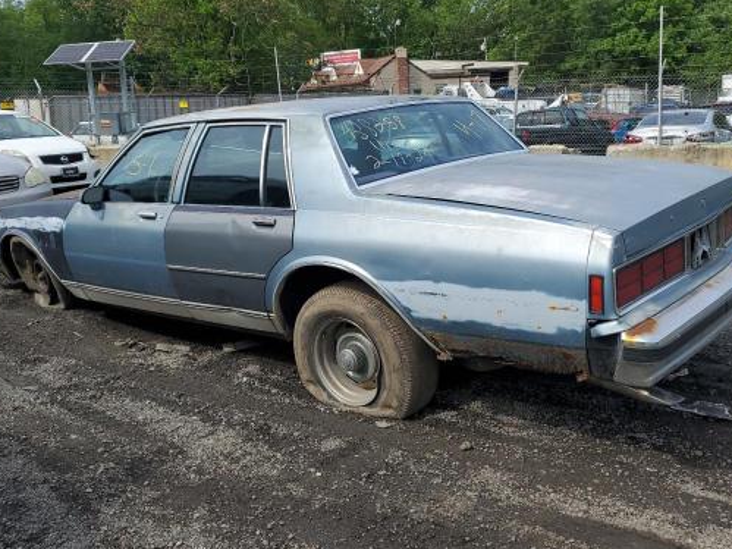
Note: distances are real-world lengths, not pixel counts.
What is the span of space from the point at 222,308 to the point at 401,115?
156cm

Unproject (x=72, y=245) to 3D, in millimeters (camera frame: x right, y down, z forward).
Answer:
(-2088, -204, 5506)

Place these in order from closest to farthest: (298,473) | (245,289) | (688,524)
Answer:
(688,524), (298,473), (245,289)

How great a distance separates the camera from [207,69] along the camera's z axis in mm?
34751

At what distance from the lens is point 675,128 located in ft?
54.6

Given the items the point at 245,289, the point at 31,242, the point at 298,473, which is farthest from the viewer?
the point at 31,242

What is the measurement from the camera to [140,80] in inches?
1526

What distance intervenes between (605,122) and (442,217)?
53.5ft

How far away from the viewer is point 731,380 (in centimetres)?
435

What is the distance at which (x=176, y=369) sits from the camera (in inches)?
196

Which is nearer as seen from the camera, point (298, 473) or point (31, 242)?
point (298, 473)

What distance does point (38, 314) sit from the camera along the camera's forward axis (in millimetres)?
6243

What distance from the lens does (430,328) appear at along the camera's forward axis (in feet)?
11.9

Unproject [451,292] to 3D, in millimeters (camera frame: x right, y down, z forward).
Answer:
(380, 81, 3490)

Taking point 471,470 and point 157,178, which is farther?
point 157,178

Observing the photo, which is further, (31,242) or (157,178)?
(31,242)

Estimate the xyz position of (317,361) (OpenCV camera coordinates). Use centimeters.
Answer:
(-26, 47, 423)

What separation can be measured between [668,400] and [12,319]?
4997 millimetres

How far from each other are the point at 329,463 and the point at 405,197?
51.2 inches

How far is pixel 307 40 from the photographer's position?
40930 millimetres

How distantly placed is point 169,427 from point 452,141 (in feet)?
7.62

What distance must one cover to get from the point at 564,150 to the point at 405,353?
924 centimetres

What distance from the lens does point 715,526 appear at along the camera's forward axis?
3.01 metres
